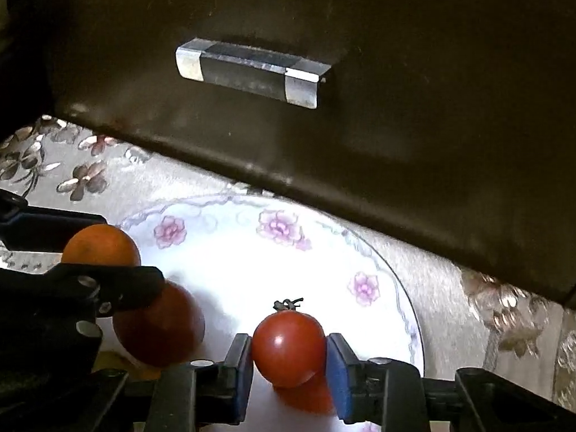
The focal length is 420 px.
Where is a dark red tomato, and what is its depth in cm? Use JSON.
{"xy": [287, 340], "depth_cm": 13.1}
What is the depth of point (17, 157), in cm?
30.3
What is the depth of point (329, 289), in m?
0.215
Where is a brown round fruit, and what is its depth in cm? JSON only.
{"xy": [100, 244], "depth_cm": 15.5}
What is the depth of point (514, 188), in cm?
19.8
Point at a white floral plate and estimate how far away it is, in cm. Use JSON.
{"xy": [244, 251], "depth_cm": 23.4}
